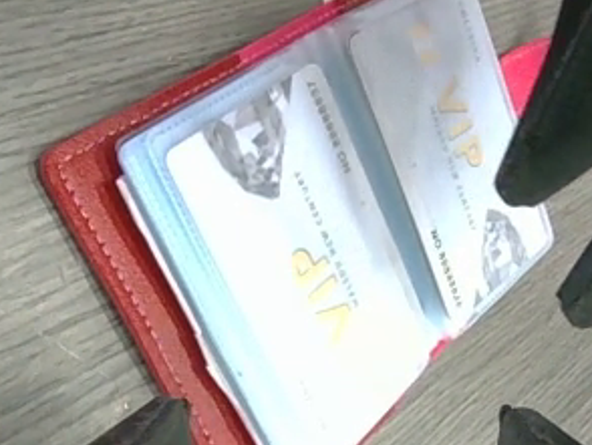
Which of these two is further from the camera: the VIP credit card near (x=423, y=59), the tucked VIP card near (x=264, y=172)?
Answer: The VIP credit card
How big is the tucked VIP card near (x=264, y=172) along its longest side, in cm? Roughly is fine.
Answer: 9 centimeters
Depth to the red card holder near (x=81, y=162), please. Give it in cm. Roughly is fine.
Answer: 18 centimeters
